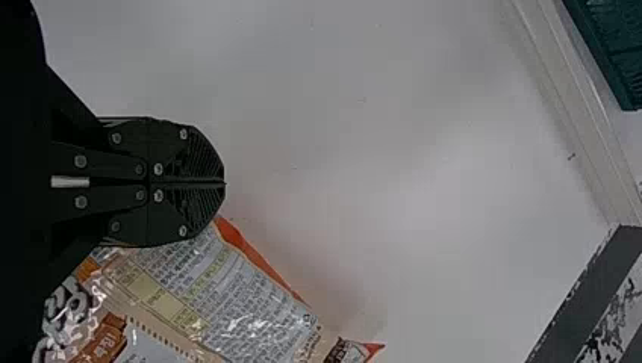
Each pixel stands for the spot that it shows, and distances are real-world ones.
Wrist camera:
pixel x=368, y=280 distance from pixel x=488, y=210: 15 cm
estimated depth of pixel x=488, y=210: 35 cm
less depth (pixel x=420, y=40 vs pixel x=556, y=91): pixel x=420, y=40
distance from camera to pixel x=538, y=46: 33 cm
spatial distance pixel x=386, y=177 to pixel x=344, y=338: 15 cm
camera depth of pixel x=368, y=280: 30 cm
